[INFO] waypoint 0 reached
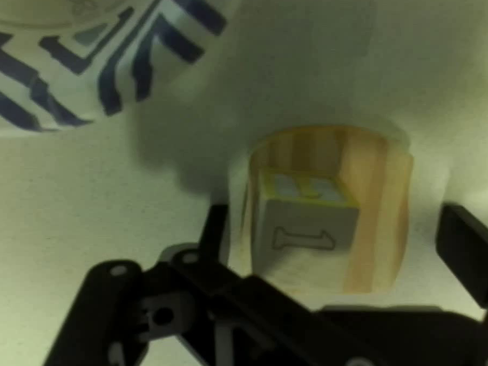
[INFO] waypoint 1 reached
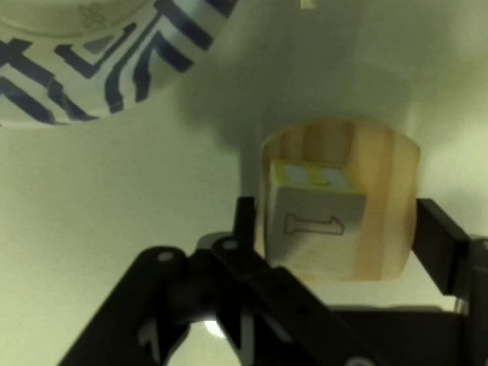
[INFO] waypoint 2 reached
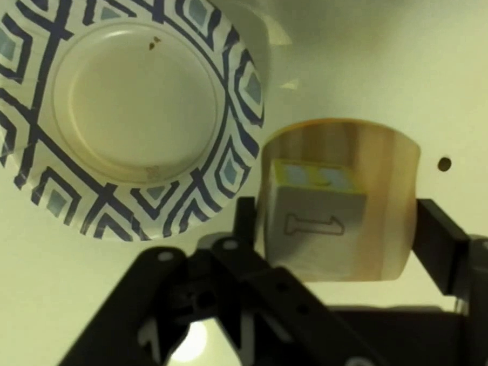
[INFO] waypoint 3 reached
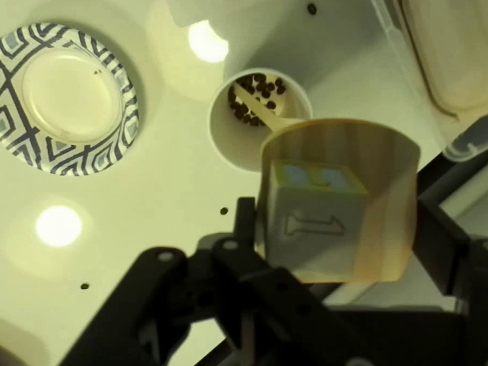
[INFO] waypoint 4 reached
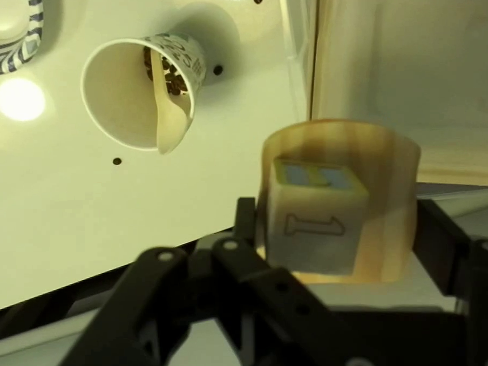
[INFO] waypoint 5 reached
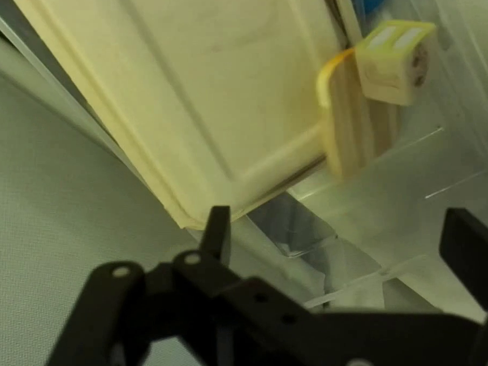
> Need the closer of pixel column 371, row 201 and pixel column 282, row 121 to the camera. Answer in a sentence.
Depth-wise, of pixel column 371, row 201 and pixel column 282, row 121, the nearer is pixel column 282, row 121.
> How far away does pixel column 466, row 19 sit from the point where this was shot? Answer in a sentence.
The depth of pixel column 466, row 19 is 264 mm.
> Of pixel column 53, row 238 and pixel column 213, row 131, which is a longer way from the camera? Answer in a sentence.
From the camera's viewpoint, the farther of pixel column 53, row 238 and pixel column 213, row 131 is pixel column 53, row 238.
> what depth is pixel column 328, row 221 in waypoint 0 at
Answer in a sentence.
Pixel column 328, row 221 in waypoint 0 is at a depth of 119 mm.
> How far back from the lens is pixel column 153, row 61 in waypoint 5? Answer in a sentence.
Measured from the camera, pixel column 153, row 61 in waypoint 5 is 192 mm away.
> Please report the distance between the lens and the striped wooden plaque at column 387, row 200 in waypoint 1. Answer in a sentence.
By my estimate, the striped wooden plaque at column 387, row 200 in waypoint 1 is 154 mm from the camera.
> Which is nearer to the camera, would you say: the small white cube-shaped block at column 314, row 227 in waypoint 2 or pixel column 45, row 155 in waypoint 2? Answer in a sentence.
Of the small white cube-shaped block at column 314, row 227 in waypoint 2 and pixel column 45, row 155 in waypoint 2, nearest the camera position is the small white cube-shaped block at column 314, row 227 in waypoint 2.
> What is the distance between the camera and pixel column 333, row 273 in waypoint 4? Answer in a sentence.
The distance between the camera and pixel column 333, row 273 in waypoint 4 comes out to 144 mm.
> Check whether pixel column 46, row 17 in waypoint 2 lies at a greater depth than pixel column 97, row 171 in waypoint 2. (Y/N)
N
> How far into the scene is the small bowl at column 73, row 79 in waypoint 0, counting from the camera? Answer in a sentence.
The scene depth at the small bowl at column 73, row 79 in waypoint 0 is 108 mm.
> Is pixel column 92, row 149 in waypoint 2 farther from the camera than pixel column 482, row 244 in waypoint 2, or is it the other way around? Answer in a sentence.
Between pixel column 92, row 149 in waypoint 2 and pixel column 482, row 244 in waypoint 2, the object deeper in the scene is pixel column 92, row 149 in waypoint 2.
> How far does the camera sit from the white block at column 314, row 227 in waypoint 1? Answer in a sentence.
By my estimate, the white block at column 314, row 227 in waypoint 1 is 130 mm from the camera.
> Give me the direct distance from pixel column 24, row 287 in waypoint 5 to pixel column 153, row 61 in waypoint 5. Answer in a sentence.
The distance of pixel column 24, row 287 in waypoint 5 from pixel column 153, row 61 in waypoint 5 is about 189 mm.
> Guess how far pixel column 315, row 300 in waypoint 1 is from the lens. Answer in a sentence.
Relative to the camera, pixel column 315, row 300 in waypoint 1 sits at a depth of 90 mm.
